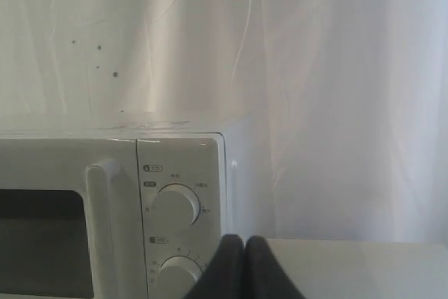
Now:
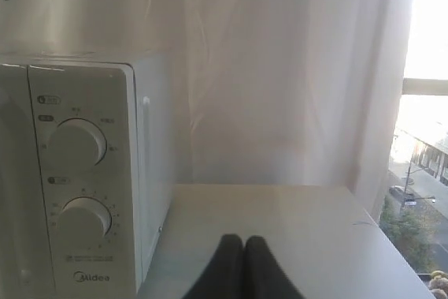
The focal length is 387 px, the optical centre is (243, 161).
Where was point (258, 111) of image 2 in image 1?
[341, 165]
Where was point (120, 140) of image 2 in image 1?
[212, 203]
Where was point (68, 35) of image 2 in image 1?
[165, 103]
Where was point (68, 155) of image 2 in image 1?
[167, 217]
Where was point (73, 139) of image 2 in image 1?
[172, 202]
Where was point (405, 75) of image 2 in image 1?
out of view
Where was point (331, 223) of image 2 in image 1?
[428, 286]
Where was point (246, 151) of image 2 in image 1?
[330, 205]
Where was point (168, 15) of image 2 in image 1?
[252, 79]
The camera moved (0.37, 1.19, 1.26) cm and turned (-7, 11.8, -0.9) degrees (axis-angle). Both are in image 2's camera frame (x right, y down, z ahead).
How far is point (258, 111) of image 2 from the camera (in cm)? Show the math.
Same point in image 1: (341, 165)
Lens distortion: small
Without the rotation = (341, 165) rotated by (7, -11.8, 0.9) degrees = (260, 119)
Parallax in y = 119 − 111 = 8 px, too small to triangulate
Depth by eye ≈ 71.3 cm
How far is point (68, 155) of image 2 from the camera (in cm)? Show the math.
Same point in image 1: (167, 217)
Lens distortion: small
Without the rotation = (167, 217) rotated by (7, -11.8, 0.9) degrees = (80, 169)
Parallax in y = 169 − 155 = 14 px
Pixels from centre = 169 − 161 = 8 px
Depth = (focal length × move down − pixels from centre × move ahead) / parallax = (387 × 1.19 − 8 × 1.26) / 14 = (460.53 − 10.08) / 14 = 450.45 / 14 = 32.2 cm
